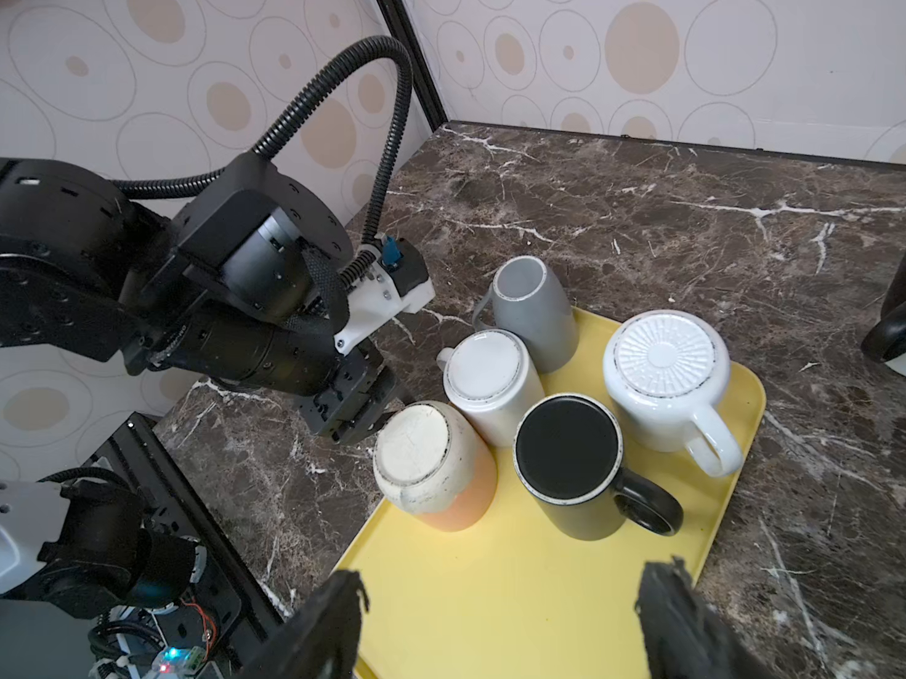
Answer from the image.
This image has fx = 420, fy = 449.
Is the gripper's horizontal pixel coordinate smaller or larger than the handle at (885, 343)'s, when x is measured from the left edge of the camera image?
Smaller
Should a stitched panorama frame go on the left or right edge to reveal more space on the side of the gripper opposite the handle?
Left
